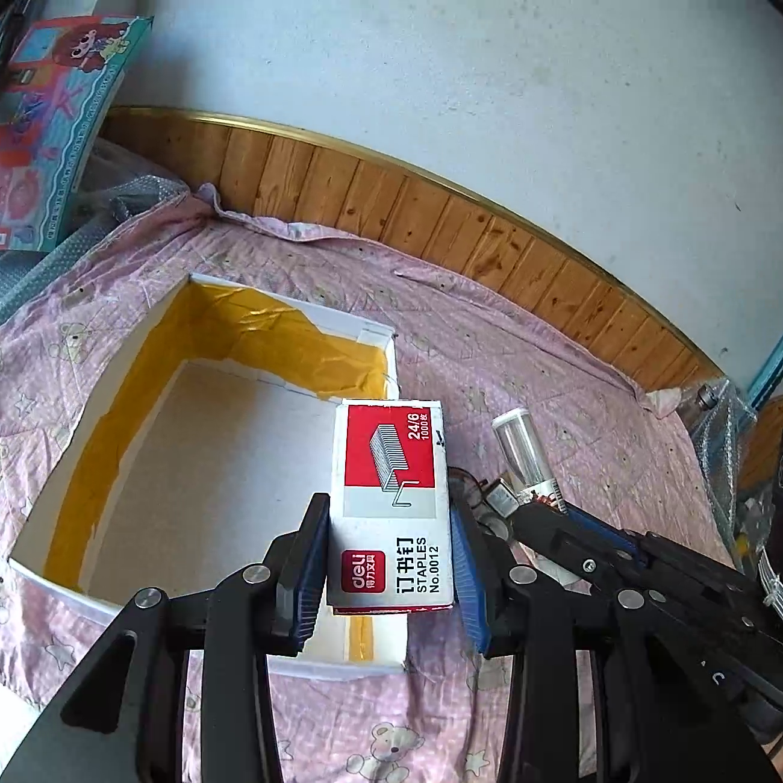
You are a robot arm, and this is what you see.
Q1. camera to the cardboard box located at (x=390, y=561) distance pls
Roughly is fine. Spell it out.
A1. Four inches.

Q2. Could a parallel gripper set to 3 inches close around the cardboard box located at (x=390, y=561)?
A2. Yes.

